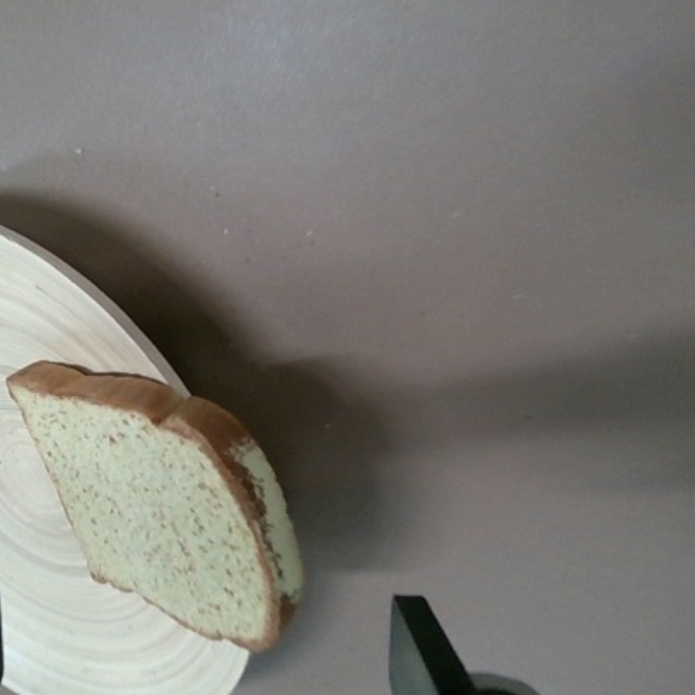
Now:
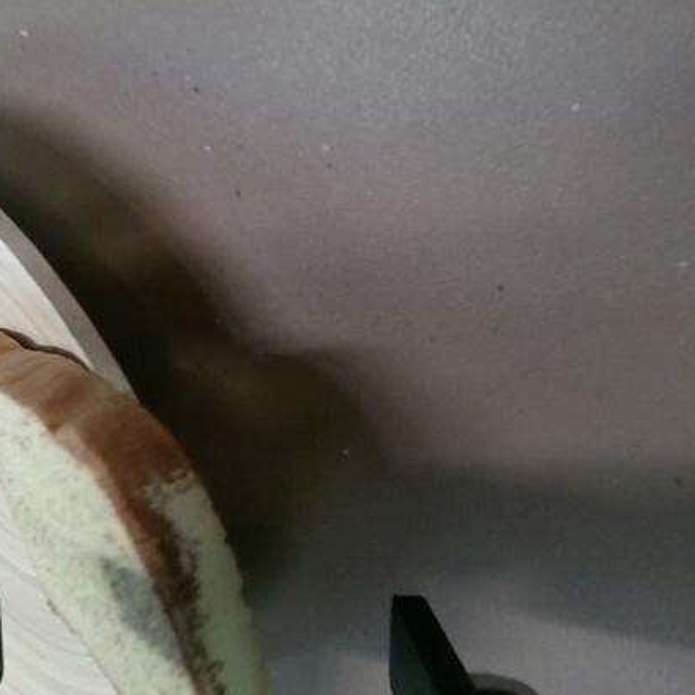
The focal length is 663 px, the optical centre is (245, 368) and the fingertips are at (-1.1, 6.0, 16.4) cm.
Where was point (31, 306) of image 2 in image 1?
[99, 343]
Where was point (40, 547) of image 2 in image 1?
[100, 524]
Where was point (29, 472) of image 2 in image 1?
[112, 461]
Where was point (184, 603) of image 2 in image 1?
[259, 517]
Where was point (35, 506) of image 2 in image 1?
[107, 488]
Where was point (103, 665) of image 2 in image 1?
[162, 602]
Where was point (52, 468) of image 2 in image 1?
[147, 451]
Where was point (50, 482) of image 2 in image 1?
[139, 462]
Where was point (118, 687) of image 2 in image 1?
[178, 615]
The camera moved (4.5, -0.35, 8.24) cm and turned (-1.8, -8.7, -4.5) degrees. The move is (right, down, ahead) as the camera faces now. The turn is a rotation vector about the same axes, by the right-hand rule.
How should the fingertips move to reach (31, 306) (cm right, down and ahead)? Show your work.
Same point in image 1: (99, 343)
Lens distortion: small
Without the rotation = (99, 343) rotated by (1.8, 8.7, 4.5) degrees = (205, 316)
Shift in x = 205 - 31 = 174 px
Pixels from centre = 205 - 245 = -40 px
Depth = (focal length · move right - pixels from centre · move ahead) / shift = (663 · 4.5 - (-40) · 8.24) / 174 = (2983.5 - (-329.6)) / 174 = 3313.1 / 174 = 19.0 cm
Right of the camera = (x - centre x) · depth / focal length = (31 - 245) · 19.0 / 663 = -6.1 cm
Down from the camera = (y - centre y) · depth / focal length = (306 - 368) · 19.0 / 663 = -1.8 cm
Offset = (right, down, depth) - fingertips = (-6.1, -1.8, 19.0) - (-1.1, 6.0, 16.4) = (-5.0, -7.8, 2.6) cm
If I closed now, would that point be between the fingertips? no
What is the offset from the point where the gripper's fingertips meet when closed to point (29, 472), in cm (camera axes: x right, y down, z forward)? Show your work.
Same point in image 1: (112, 461)
Lens distortion: small
Without the rotation = (112, 461) rotated by (1.8, 8.7, 4.5) degrees = (209, 432)
Shift in x = 209 - 29 = 180 px
Pixels from centre = 209 - 245 = -36 px
Depth = (focal length · move right - pixels from centre · move ahead) / shift = (663 · 4.5 - (-36) · 8.24) / 180 = (2983.5 - (-296.64)) / 180 = 3280.14 / 180 = 18.2 cm
Right of the camera = (x - centre x) · depth / focal length = (29 - 245) · 18.2 / 663 = -5.9 cm
Down from the camera = (y - centre y) · depth / focal length = (472 - 368) · 18.2 / 663 = 2.9 cm
Offset = (right, down, depth) - fingertips = (-5.9, 2.9, 18.2) - (-1.1, 6.0, 16.4) = (-4.8, -3.1, 1.8) cm
If I closed now, would that point be between the fingertips? no
